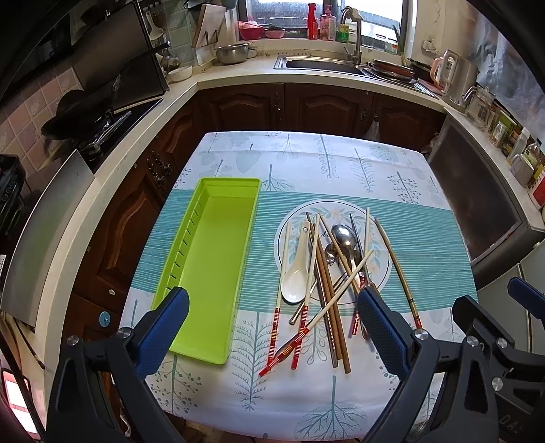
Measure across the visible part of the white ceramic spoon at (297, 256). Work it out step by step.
Physical span ≈ 12.4 cm
Edge pixels: (290, 303), (304, 220)
Span in pixels = √((304 − 290)² + (303 − 220)²) = 84 px
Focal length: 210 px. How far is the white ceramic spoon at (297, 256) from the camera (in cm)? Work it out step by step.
Distance = focal length × physical span ÷ span in pixels = 210 × 12.4 ÷ 84 = 31.0 cm
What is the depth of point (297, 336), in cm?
24.7
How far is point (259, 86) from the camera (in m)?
0.658
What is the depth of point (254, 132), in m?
0.539
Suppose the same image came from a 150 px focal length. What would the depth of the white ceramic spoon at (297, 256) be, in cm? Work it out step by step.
Distance = focal length × physical span ÷ span in pixels = 150 × 12.4 ÷ 84 = 22.1 cm
